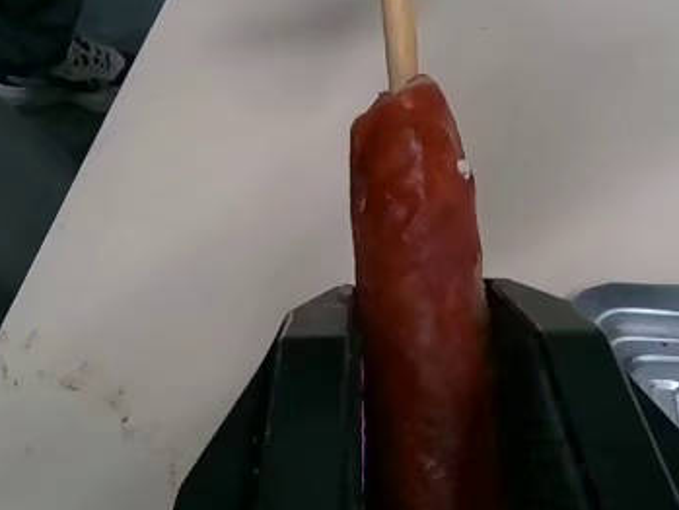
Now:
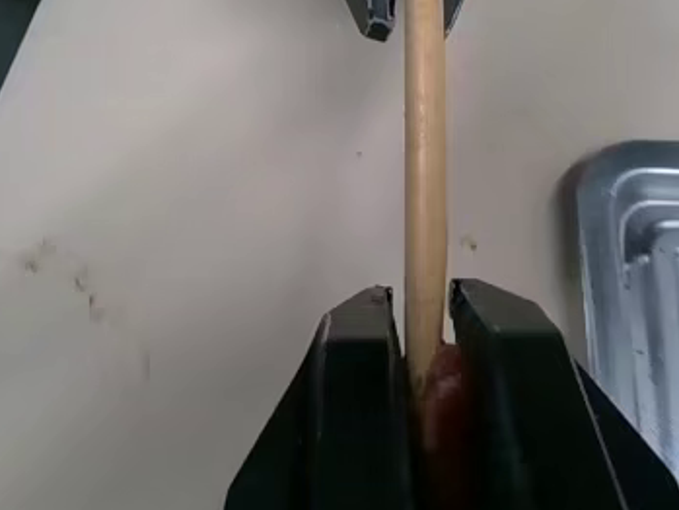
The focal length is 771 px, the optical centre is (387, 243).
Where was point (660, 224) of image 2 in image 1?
[637, 358]
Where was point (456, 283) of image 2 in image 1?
on the gripper
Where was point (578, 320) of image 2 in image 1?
hidden
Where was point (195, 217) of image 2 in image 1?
[220, 344]
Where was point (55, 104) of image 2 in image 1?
[98, 239]
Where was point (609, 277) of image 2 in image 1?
hidden
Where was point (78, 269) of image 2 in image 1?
[113, 390]
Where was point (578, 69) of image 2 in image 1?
[562, 217]
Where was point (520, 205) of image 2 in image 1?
hidden
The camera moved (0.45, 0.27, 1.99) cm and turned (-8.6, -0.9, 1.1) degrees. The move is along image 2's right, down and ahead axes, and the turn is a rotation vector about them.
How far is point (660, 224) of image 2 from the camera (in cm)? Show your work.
In image 1: (637, 358)
Lens distortion: small
Without the rotation = (637, 358) rotated by (8.6, 0.9, -1.1) degrees = (649, 237)
Parallax in y = 237 - 224 = 13 px
Pixels from centre = 237 - 243 = -6 px
Depth = (focal length × move down - pixels from centre × move ahead) / parallax = (771 × 0.27 - (-6) × 1.99) / 13 = (208.17 - (-11.94)) / 13 = 220.11 / 13 = 16.9 cm
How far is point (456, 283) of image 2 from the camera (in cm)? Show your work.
In image 1: it moves with the camera, so can't triangulate
Depth by eye ≈ 9.2 cm
